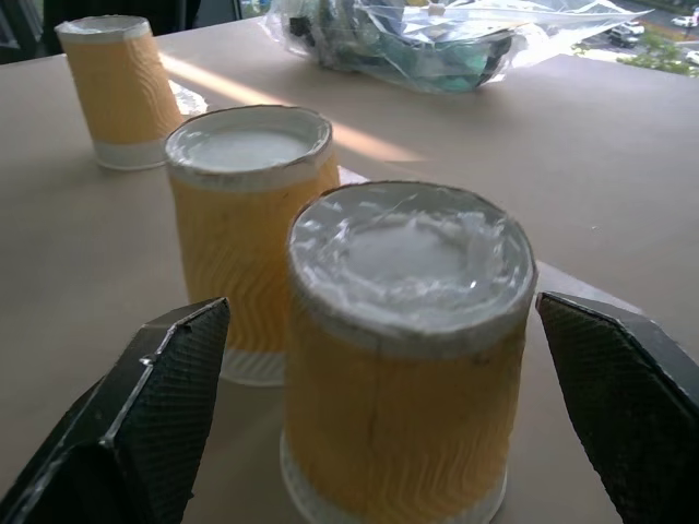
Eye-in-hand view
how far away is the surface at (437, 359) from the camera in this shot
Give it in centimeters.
8.4 centimeters
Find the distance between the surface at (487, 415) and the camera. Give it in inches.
3.9 inches
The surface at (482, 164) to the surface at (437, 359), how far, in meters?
0.249 meters
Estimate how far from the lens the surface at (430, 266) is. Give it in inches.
3.8 inches
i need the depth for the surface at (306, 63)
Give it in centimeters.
49.8 centimeters
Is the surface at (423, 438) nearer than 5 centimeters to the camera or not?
No
